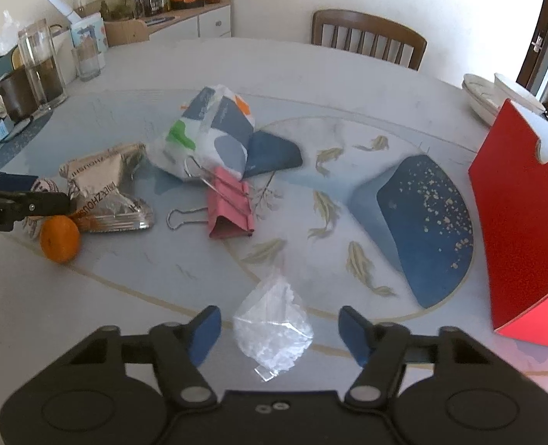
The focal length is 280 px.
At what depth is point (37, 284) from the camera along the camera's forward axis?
17.5 centimetres

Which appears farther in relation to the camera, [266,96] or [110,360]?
[266,96]

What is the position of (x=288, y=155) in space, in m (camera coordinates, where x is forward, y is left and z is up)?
(0.277, -0.014, 0.066)

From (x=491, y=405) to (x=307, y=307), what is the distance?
143 millimetres

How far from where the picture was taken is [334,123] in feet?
1.05

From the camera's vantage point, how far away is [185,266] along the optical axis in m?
0.19

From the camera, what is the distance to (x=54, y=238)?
16.9 centimetres

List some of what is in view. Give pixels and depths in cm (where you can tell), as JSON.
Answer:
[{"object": "table", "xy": [365, 78], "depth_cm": 43.3}, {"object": "crinkled clear bag", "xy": [272, 327]}]

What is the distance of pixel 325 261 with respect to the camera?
0.20 m

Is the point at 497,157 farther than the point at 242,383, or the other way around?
the point at 497,157

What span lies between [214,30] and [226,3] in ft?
0.54

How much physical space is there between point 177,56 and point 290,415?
2.025 feet

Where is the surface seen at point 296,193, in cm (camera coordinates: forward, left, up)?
(24.3, -1.9, 2.5)

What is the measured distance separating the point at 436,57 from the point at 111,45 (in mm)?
1204

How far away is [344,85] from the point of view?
40.1 cm

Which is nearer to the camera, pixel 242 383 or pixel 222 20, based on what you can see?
pixel 242 383

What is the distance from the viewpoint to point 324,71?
0.43m

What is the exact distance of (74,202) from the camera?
18.8cm
